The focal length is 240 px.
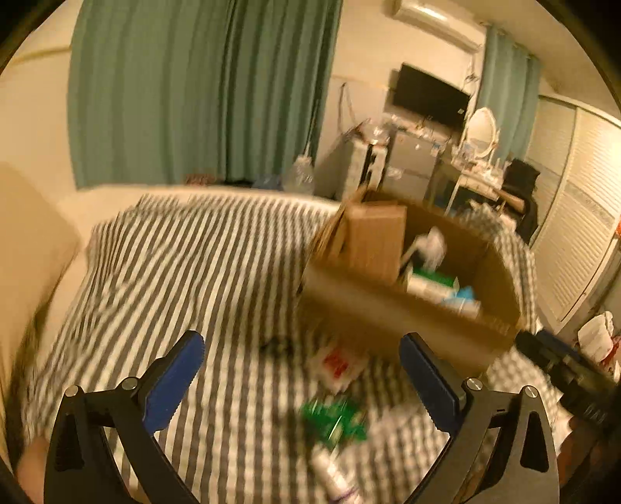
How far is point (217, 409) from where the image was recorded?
22.9cm

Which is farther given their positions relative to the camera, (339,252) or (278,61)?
(278,61)

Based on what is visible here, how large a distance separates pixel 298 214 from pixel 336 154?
1.682m

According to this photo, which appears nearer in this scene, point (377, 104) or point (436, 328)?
point (436, 328)

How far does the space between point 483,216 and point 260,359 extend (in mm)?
584

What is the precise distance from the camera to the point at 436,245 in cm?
31.8

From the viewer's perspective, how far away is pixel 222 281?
379 mm

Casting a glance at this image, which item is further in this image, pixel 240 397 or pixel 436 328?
pixel 240 397

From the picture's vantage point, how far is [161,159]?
1112mm

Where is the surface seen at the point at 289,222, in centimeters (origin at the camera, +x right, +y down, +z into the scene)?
(-2.6, -9.6, 52.1)

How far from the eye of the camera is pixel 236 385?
0.258m

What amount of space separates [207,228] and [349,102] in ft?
6.112

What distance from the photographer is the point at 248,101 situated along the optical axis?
1702 mm

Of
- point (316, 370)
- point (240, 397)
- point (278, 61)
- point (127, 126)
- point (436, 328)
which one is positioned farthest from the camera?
point (278, 61)

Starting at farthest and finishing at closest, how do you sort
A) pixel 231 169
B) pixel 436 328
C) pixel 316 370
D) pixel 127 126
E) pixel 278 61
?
1. pixel 231 169
2. pixel 278 61
3. pixel 127 126
4. pixel 316 370
5. pixel 436 328

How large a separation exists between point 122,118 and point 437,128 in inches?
92.10

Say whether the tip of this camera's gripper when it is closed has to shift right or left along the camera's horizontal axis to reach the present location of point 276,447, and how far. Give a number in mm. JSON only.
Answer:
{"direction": "left", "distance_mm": 28}

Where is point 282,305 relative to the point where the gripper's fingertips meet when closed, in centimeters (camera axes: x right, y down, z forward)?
(-2.9, 2.6, 23.2)

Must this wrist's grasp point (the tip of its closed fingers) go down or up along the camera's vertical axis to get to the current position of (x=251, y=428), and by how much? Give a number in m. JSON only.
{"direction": "down", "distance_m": 0.149}

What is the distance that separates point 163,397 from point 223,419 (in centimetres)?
21.0

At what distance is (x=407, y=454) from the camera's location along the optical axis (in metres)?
0.201

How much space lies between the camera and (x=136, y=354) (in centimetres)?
22.0

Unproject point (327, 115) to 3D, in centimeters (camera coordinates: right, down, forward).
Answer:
(22.3, -128.7, 175.1)

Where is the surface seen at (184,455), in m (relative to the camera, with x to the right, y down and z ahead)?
(-0.126, 0.206, 0.174)

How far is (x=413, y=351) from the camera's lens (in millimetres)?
89

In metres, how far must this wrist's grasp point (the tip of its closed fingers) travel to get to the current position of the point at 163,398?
0.083

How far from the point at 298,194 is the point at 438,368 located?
1675 millimetres
